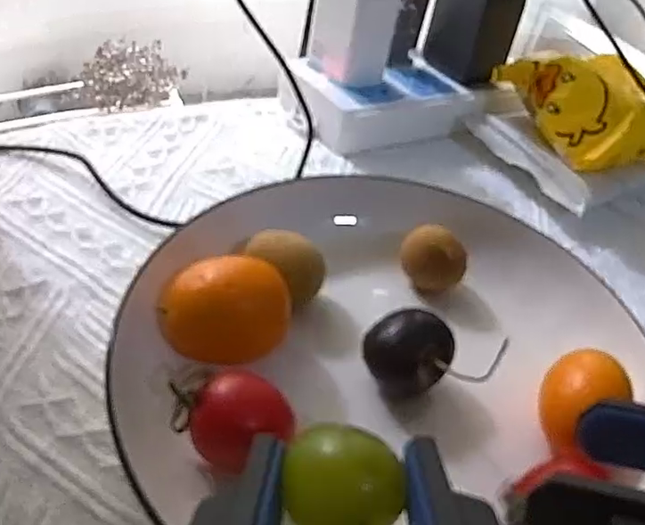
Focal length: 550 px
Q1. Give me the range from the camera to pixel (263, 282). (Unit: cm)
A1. That's 15.9 cm.

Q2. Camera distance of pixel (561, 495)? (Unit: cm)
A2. Close to 10.0 cm.

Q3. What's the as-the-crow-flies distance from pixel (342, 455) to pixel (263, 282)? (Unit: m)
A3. The distance is about 0.064 m.

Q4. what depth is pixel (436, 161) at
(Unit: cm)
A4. The camera is 29.3 cm from pixel (436, 161).

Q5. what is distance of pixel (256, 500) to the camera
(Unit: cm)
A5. 9.1 cm from the camera.

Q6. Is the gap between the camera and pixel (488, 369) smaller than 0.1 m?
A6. nope

